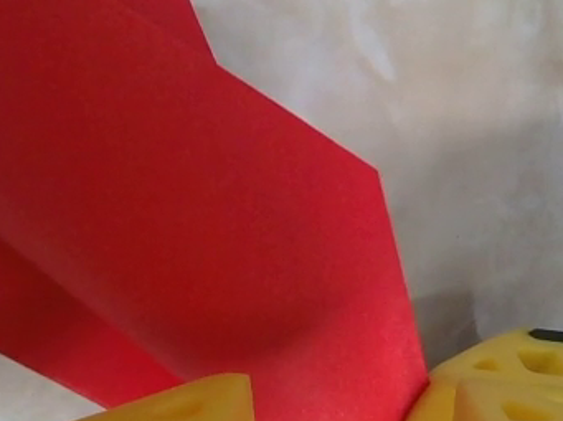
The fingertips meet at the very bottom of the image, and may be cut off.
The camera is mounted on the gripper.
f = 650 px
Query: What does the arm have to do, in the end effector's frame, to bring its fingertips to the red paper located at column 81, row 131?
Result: Left: 3.9 cm; up: 3.6 cm; forward: 1.6 cm.
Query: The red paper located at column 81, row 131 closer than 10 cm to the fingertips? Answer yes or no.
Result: Yes.
